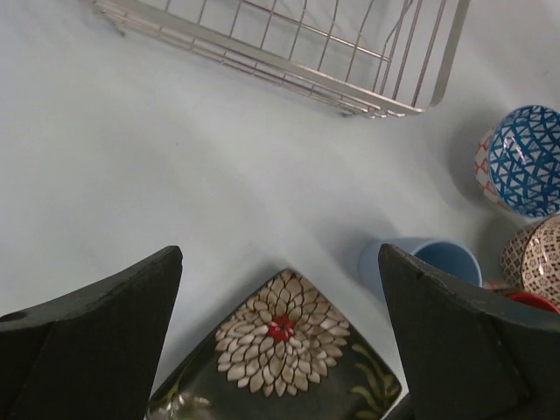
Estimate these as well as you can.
- Suppose the image were accidentally flipped left-to-right. On which side of centre would the blue patterned bowl at [523, 150] then be, right or left?
= left
- If you counted objects on each side of the photo's vertical midline, which side's count, right or left, would leave out the light-blue cup?
= left
- Suppose you trimmed away the left half of the picture. Would most of the rack at [374, 59] remain?
= yes
